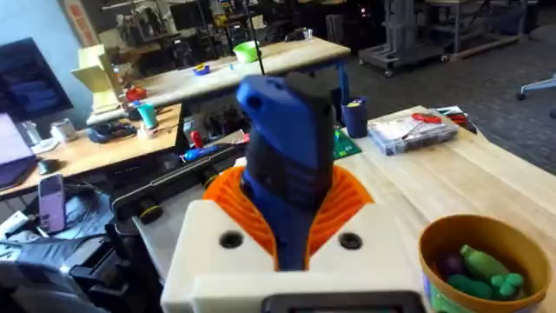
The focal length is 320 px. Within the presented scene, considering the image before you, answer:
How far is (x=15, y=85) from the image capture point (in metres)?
1.490

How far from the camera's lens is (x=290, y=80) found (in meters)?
0.135

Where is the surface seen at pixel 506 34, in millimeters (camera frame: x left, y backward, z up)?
(-2857, -4025, 1495)

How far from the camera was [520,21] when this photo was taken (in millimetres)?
3836

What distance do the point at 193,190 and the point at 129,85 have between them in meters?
2.464

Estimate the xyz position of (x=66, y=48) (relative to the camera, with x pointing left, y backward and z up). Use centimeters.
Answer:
(170.1, -250.4, 82.0)

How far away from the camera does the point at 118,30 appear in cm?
407.8

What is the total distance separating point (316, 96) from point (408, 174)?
0.652 metres

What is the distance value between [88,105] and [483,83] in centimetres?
354.5

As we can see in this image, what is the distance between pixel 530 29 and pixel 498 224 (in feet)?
15.549

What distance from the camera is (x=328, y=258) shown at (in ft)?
0.344

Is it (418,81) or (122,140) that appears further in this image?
(418,81)

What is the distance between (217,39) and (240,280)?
4.416 m

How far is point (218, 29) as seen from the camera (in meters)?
4.258

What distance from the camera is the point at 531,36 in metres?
3.778

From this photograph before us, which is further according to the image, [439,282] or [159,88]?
[159,88]

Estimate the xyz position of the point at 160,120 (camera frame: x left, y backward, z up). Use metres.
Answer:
(0.673, -1.761, 0.175)

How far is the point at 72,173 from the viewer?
4.468 feet

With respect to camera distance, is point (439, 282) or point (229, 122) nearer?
point (439, 282)

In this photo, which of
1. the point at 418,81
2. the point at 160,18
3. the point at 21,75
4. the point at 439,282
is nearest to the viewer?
the point at 439,282

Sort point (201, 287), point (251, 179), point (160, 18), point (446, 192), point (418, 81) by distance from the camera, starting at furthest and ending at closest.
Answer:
1. point (160, 18)
2. point (418, 81)
3. point (446, 192)
4. point (251, 179)
5. point (201, 287)

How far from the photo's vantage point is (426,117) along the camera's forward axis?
85.6cm

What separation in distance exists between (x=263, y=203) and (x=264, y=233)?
3.0 cm
